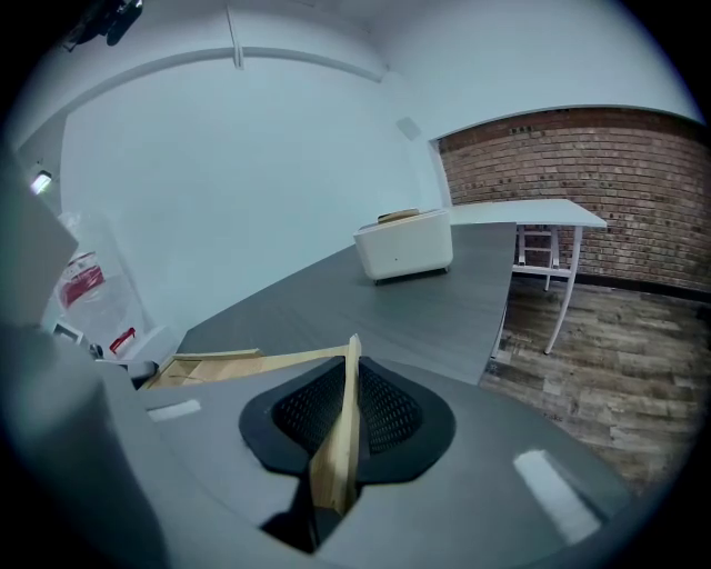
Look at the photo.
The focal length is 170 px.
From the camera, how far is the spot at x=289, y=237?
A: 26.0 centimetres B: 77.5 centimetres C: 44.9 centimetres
B: 77.5 centimetres
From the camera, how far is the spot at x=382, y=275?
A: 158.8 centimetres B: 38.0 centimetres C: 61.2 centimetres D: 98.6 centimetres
B: 38.0 centimetres
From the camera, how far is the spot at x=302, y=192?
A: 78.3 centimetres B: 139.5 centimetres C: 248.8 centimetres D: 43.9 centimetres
A: 78.3 centimetres
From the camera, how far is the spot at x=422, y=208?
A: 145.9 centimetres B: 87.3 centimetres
A: 145.9 centimetres
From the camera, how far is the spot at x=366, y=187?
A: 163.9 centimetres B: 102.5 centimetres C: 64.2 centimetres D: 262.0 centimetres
B: 102.5 centimetres
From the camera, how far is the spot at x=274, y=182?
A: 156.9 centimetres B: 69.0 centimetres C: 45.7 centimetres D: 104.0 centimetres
B: 69.0 centimetres
